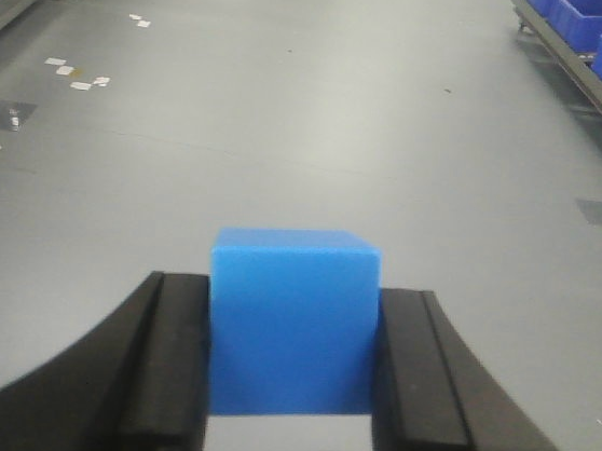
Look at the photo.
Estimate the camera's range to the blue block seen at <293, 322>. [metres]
0.12

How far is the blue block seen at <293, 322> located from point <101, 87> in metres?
2.05

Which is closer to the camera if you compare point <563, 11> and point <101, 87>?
point <101, 87>

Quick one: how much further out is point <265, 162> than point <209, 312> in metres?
1.66

